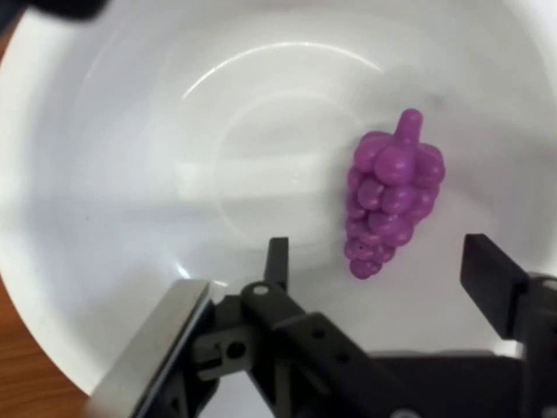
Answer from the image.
Q1. Depth reading at point (322,168)? Measure in metres.
A1. Close to 0.216 meters.

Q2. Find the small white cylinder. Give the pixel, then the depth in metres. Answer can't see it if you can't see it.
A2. can't see it

Q3. Give me the range from the camera to point (22,115). Measure in metres.
A3. I'd estimate 0.143 meters.

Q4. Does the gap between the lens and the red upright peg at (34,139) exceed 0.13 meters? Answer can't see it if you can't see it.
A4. can't see it

